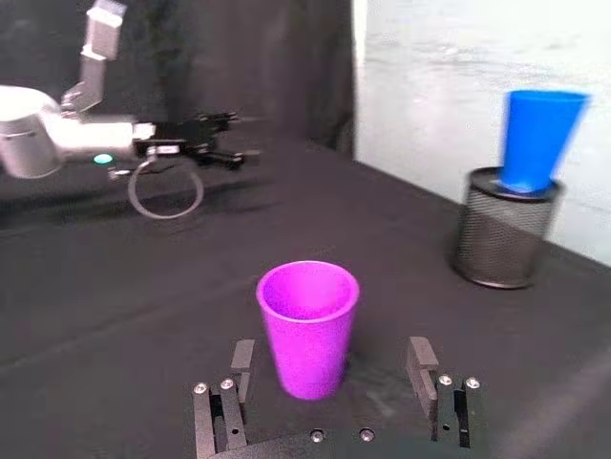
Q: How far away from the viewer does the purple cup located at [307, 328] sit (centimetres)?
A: 21.2cm
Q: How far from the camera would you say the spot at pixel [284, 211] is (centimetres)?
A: 53.5cm
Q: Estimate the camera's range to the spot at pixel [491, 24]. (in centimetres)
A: 70.5cm
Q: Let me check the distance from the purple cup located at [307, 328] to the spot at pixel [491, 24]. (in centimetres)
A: 75.1cm
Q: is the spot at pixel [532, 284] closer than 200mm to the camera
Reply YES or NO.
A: NO
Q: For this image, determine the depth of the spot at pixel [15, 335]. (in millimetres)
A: 327mm
